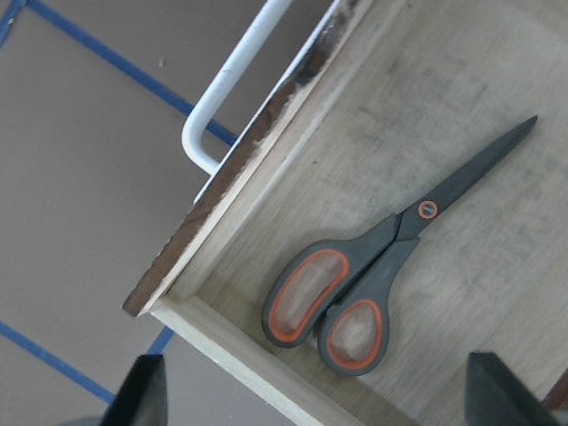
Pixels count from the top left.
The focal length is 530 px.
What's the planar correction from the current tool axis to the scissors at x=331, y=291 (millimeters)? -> 16mm to the right, 27mm down
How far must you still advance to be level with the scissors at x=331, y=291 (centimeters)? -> 14.9cm
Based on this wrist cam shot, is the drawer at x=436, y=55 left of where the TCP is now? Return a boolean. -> False
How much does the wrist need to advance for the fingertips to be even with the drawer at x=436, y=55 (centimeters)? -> 17.5cm
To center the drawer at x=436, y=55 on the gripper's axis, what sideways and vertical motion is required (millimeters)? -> 76mm to the right, 108mm up
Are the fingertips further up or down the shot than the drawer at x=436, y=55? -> Down
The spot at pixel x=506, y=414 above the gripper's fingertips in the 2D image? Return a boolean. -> False
